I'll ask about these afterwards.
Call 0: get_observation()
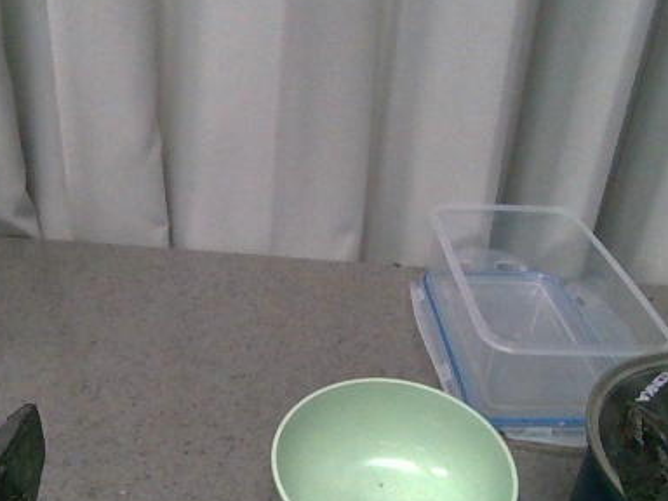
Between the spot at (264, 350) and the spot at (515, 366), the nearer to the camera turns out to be the spot at (515, 366).
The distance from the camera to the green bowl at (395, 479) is 44 centimetres.
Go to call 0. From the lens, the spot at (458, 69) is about 60 centimetres away.
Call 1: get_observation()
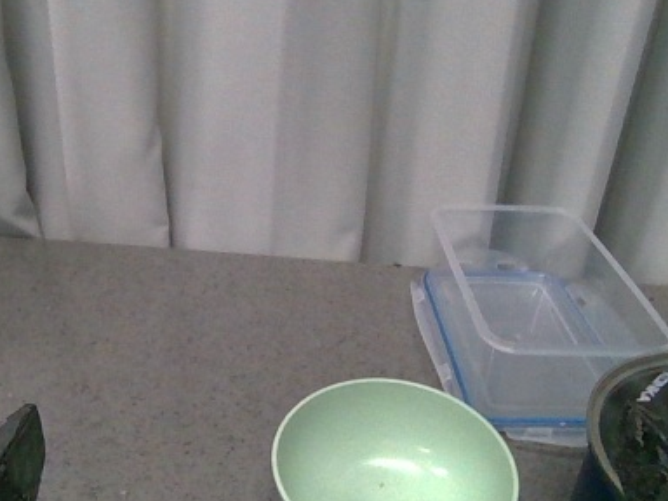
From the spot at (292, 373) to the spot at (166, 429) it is 11 centimetres.
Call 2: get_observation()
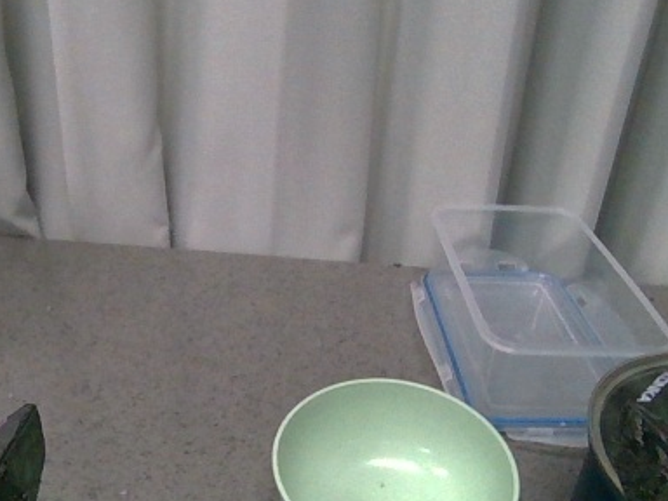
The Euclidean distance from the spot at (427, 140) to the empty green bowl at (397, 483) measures 31 centimetres.
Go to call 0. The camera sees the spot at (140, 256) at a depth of 68 centimetres.
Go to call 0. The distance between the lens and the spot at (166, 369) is 53 centimetres.
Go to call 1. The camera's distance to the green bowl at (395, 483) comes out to 44 centimetres.
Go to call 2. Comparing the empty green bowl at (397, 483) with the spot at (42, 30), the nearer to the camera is the empty green bowl at (397, 483).
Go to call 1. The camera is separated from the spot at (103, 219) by 67 centimetres.
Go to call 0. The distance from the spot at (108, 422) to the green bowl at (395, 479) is 20 centimetres.
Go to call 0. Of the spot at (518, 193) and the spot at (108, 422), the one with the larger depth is the spot at (518, 193).
